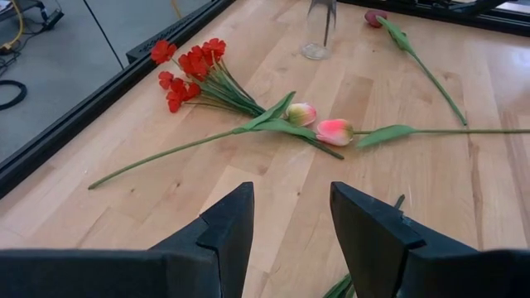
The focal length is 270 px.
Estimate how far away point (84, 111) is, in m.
0.362
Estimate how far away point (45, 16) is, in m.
2.385
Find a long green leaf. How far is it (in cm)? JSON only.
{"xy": [394, 132], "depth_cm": 35.9}
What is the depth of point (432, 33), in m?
0.555
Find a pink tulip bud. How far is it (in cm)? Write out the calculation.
Position in the image: (335, 133)
Edge pixels: (317, 132), (354, 132)
Size in pixels = 354 − 317 = 37 px
True size ≈ 4.7 cm
Distance = focal length × true size / size in pixels = 270 × 4.7 / 37 = 34.3 cm
